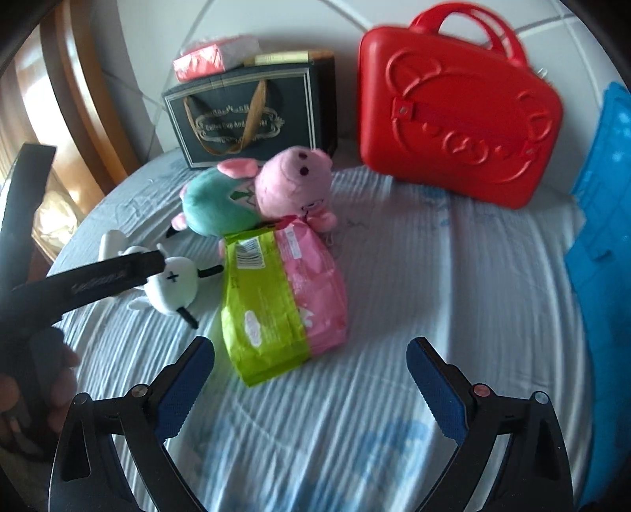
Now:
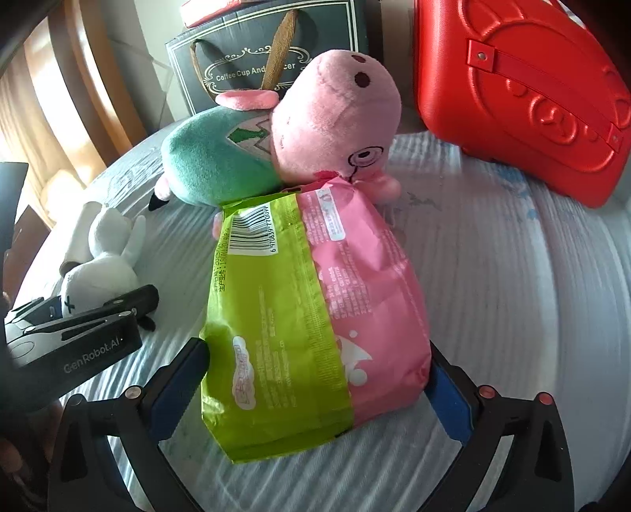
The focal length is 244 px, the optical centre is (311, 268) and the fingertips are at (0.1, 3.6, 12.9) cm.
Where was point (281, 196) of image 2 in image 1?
[264, 232]
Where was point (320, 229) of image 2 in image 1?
[287, 252]
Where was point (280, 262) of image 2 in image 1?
[267, 271]
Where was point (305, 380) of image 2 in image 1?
[284, 326]
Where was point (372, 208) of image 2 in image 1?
[317, 238]
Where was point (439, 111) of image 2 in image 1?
[372, 154]
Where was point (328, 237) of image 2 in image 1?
[292, 257]
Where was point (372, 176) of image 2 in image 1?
[319, 213]
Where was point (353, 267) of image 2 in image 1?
[305, 273]
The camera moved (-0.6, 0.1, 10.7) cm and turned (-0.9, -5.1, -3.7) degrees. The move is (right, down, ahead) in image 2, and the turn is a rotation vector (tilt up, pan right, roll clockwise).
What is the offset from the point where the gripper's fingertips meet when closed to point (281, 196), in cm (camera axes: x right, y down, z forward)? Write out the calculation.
Same point in image 1: (264, 232)
Lens distortion: too large to triangulate
Depth by eye ~ 14.9 cm
Right of the camera ~ -1.9 cm
Down from the camera ~ -4.6 cm
Offset = (right, down, depth) - fingertips = (-1.9, -4.6, 14.9) - (0.1, 3.6, 12.9) = (-2.0, -8.2, 2.0) cm
If I closed now, would that point be between the fingertips? no
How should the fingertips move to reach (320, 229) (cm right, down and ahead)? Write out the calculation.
Same point in image 1: (287, 252)
Lens distortion: too large to triangulate
Depth by eye ~ 12.8 cm
Right of the camera = (x - centre x) * depth / focal length = (320 - 311) * 12.8 / 244 = 0.5 cm
Down from the camera = (y - centre y) * depth / focal length = (229 - 268) * 12.8 / 244 = -2.0 cm
Offset = (right, down, depth) - fingertips = (0.5, -2.0, 12.8) - (0.1, 3.6, 12.9) = (0.4, -5.6, -0.1) cm
If I closed now, would that point be between the fingertips? no
